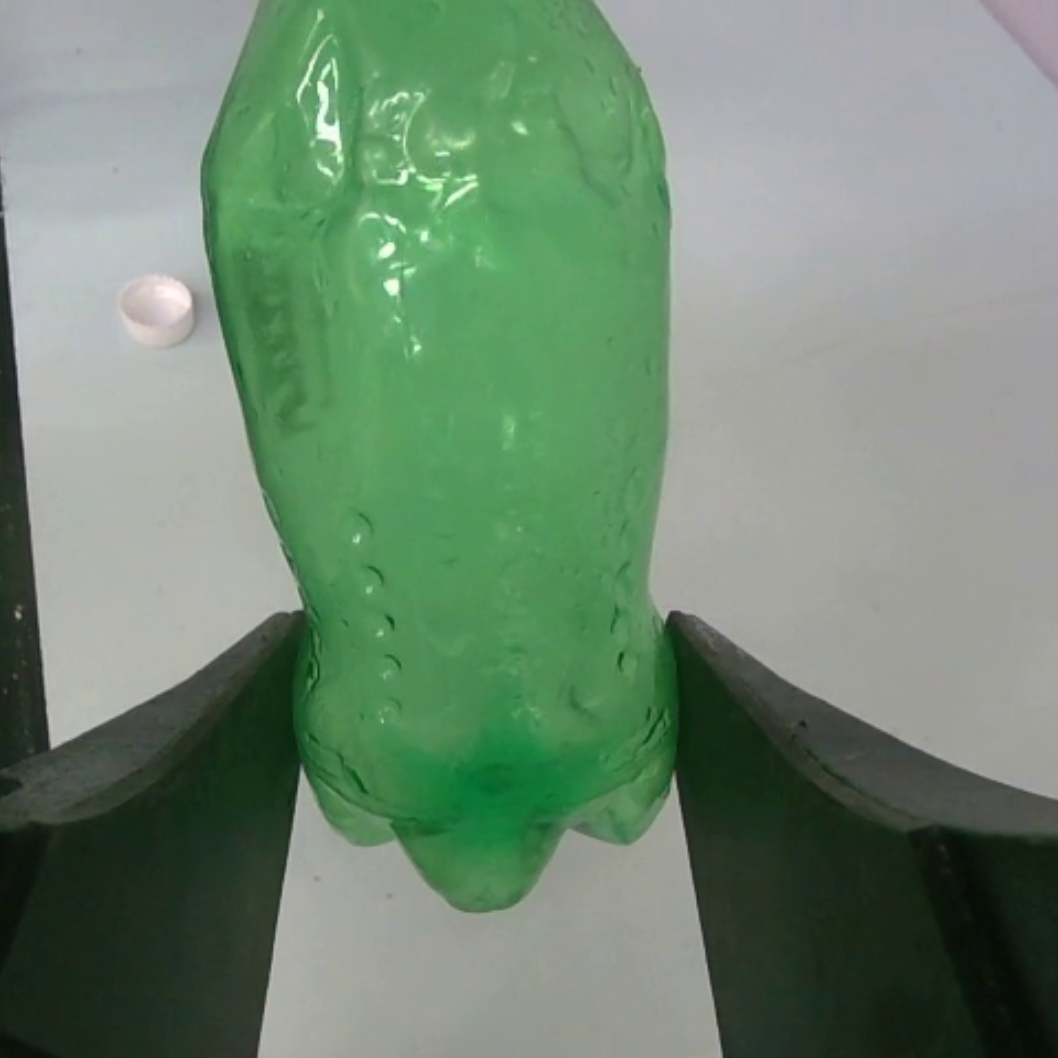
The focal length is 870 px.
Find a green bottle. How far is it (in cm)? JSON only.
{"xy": [437, 210], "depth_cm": 9.4}
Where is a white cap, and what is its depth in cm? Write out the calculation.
Location: (155, 303)
Edges: (120, 311), (192, 311)
Apparent span = 192 − 120 = 72 px
Physical span ≈ 3.2 cm
Depth = focal length × physical span / apparent span = 870 × 3.2 / 72 = 38.7 cm
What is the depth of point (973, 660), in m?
0.374
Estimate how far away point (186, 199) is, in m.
0.426
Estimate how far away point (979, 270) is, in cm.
50.7
